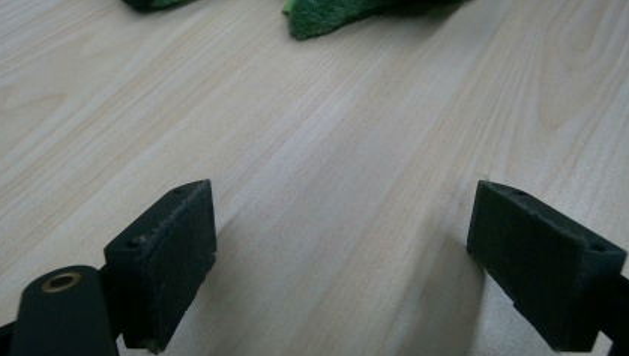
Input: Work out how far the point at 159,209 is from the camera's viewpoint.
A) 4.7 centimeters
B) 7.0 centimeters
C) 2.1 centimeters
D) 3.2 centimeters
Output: B) 7.0 centimeters
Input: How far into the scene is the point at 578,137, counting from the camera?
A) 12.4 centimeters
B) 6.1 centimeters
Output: A) 12.4 centimeters
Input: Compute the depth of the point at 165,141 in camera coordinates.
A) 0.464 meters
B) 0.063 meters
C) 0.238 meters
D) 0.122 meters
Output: D) 0.122 meters
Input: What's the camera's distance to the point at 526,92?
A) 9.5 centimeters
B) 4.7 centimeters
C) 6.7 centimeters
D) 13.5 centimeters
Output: D) 13.5 centimeters
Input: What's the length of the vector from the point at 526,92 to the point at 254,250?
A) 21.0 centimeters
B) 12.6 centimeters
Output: B) 12.6 centimeters
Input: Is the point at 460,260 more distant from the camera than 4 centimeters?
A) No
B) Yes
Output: B) Yes
